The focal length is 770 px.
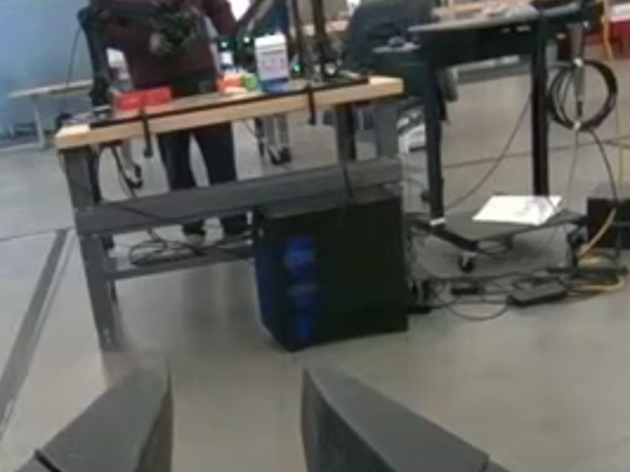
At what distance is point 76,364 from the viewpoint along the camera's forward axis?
250.0cm

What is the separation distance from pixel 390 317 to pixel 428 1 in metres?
1.180

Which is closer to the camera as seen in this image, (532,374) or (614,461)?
(614,461)

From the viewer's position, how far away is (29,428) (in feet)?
6.999

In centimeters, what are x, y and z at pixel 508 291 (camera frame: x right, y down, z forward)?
(61.3, 18.4, 265.7)

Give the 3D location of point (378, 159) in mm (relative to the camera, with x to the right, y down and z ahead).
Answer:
(202, -261, 2715)

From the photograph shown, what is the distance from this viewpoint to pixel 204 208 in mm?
2528

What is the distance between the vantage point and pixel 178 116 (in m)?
2.284

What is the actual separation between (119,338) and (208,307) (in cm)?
36.4

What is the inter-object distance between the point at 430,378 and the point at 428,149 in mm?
1267

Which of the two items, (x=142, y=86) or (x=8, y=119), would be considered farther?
(x=8, y=119)

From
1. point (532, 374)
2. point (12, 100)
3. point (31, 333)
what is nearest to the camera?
point (532, 374)

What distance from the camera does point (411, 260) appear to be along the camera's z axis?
9.400 ft

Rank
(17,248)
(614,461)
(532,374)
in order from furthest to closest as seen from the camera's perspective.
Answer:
(17,248)
(532,374)
(614,461)

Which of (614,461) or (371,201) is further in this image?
(371,201)

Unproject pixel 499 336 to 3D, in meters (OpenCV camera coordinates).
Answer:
(0.523, 0.296, 2.375)

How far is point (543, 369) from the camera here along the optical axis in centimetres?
216.8

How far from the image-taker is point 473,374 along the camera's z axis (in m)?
2.191

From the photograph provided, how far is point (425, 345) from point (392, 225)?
38.7cm

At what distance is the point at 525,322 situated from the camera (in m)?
2.461

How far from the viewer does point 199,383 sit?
7.491 ft

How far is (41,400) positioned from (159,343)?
1.535 ft

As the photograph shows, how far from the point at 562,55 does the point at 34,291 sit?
2417 mm
